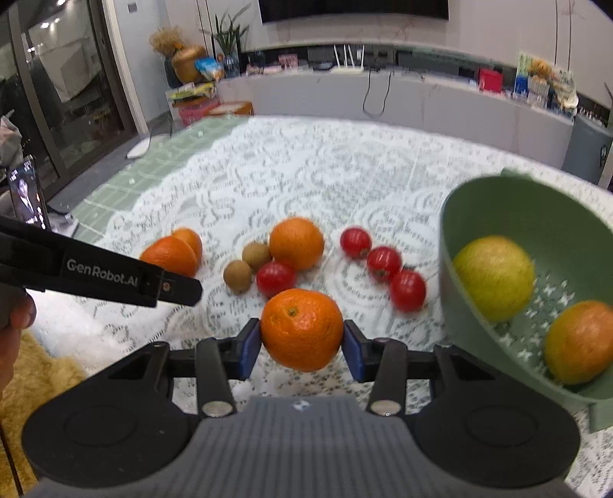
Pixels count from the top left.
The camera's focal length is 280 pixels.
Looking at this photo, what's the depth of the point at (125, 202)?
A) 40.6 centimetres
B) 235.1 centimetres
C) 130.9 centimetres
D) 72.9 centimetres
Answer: A)
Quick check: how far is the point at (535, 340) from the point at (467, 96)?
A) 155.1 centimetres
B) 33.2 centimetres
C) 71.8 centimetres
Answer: A)
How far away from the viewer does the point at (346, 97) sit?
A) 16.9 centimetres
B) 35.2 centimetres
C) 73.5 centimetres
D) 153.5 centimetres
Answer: D)
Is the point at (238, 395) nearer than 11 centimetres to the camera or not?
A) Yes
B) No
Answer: B)
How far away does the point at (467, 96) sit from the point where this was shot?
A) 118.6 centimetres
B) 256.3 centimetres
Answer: A)
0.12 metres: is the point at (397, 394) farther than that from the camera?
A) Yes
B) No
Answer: B)
